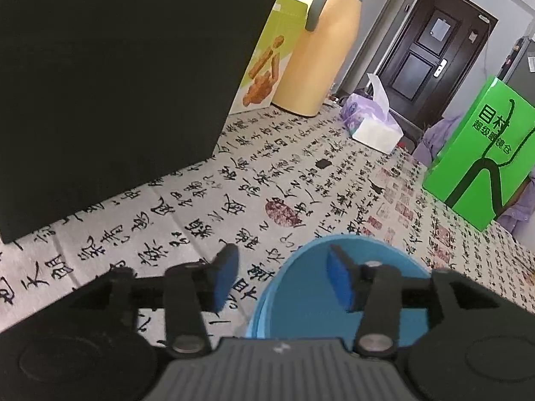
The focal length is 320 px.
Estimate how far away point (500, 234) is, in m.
0.638
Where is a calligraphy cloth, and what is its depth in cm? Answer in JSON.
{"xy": [283, 179], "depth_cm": 42.0}
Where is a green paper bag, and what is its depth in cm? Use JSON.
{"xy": [502, 135], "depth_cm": 52.4}
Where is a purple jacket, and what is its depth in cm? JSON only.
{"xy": [440, 131], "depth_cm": 120.2}
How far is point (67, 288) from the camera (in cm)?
18.0
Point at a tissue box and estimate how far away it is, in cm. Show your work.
Location: (360, 114)
Edge pixels: (361, 142), (379, 108)
Size in the image = sqrt((379 - 361)^2 + (142 - 108)^2) = 38 px
Real size ≈ 8.2 cm
Depth = focal length * real size / size in the image = 320 * 8.2 / 38 = 69.1 cm
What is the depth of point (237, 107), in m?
0.499
